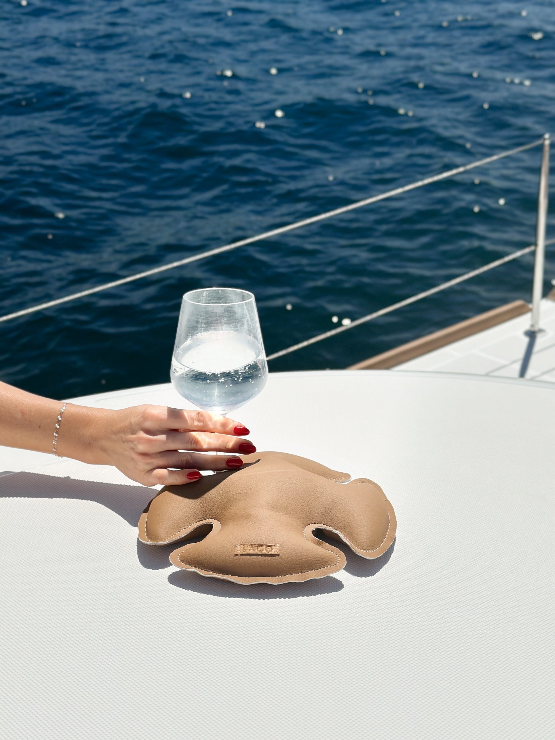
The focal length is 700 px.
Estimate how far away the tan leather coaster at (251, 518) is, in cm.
68.7
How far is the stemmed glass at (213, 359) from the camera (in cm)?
69.7
